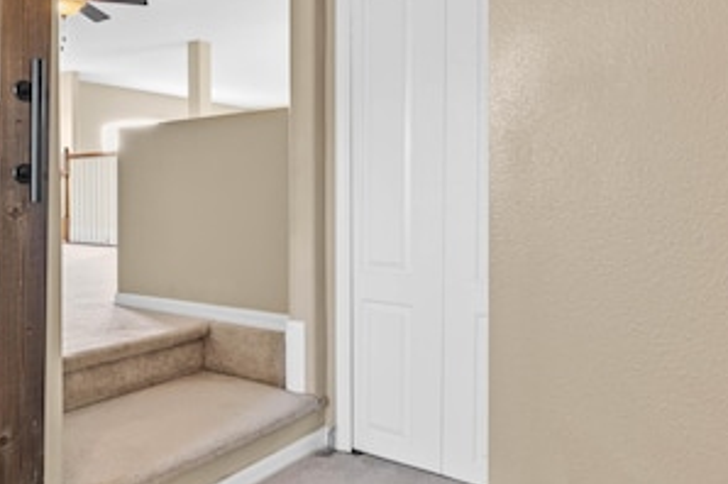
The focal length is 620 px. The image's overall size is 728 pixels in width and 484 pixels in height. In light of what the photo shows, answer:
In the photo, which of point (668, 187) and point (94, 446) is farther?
point (94, 446)

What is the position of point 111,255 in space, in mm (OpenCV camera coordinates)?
(-2305, 111, 5419)

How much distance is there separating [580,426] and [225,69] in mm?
7765

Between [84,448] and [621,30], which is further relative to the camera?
[84,448]

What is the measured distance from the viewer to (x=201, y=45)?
638 centimetres

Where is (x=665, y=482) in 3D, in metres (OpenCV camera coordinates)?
(0.38, 0.30, 0.87)

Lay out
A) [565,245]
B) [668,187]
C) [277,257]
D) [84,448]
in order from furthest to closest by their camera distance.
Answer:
[277,257]
[84,448]
[565,245]
[668,187]

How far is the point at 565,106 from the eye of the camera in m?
1.00

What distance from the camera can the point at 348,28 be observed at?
2.46m

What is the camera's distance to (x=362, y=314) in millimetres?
2560

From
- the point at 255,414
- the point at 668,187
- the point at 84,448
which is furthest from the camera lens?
the point at 255,414

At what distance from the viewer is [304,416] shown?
8.18ft

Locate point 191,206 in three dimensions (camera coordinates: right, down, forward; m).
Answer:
(-0.88, -0.18, 3.04)

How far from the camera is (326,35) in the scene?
2523mm

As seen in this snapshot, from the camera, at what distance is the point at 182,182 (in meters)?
3.05

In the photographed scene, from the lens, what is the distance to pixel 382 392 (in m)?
2.55

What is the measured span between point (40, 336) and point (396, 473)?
1.47 metres

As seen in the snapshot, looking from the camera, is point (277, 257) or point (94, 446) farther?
point (277, 257)

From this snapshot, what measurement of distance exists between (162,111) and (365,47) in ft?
27.0

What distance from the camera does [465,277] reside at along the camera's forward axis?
2.33 m

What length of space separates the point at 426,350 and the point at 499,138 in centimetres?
139

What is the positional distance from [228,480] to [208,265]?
1.16 metres

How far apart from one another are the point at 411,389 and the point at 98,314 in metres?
1.65
